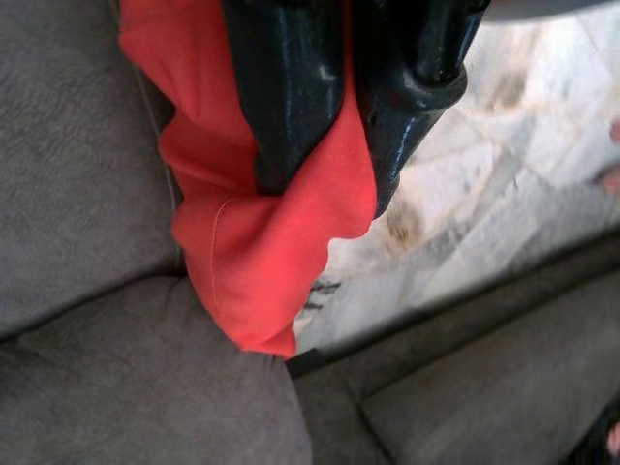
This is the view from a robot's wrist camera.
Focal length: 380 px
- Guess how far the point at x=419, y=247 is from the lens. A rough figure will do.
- 43in
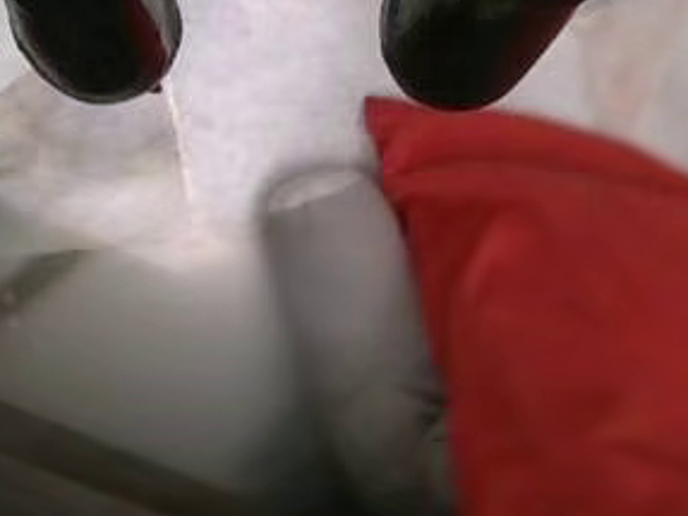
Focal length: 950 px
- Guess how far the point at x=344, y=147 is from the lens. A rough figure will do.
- 25in
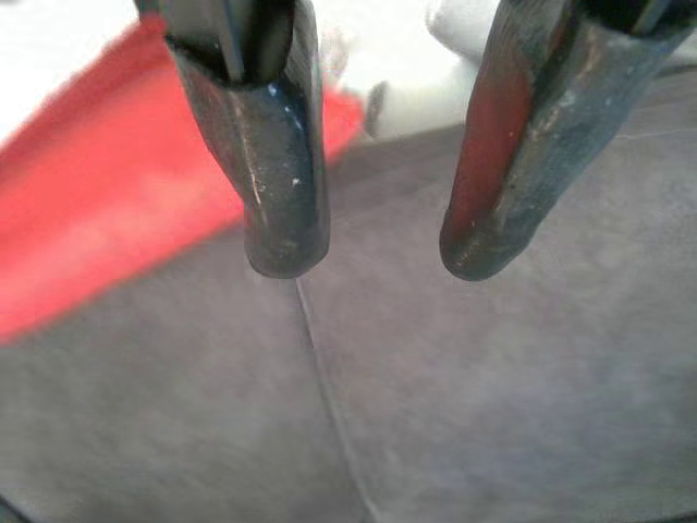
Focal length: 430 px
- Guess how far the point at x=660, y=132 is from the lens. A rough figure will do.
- 15in
